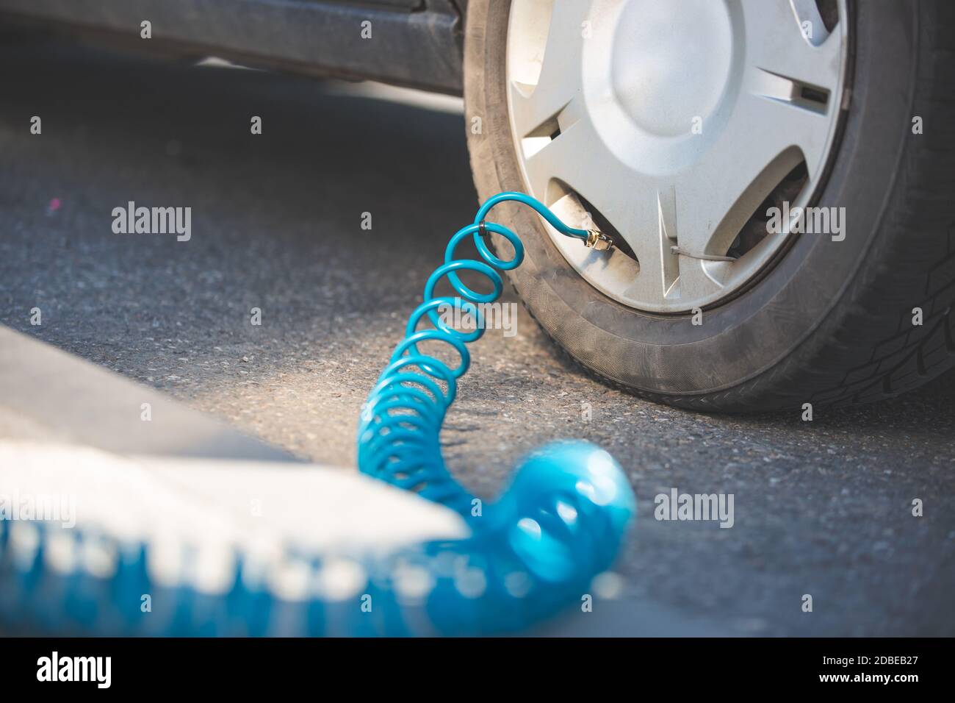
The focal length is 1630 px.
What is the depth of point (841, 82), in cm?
152.0
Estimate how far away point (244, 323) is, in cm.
192.0
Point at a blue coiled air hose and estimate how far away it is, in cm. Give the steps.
Pixel: (545, 487)
Edges: (430, 276), (557, 601)
Span in the image = √((557 − 430)² + (601 − 276)²) = 349 px
Actual span ≈ 30.0 cm
Distance from the camera = focal length × actual span ÷ span in the image = 1630 × 30.0 ÷ 349 = 140.1 cm
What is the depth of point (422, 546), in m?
1.369
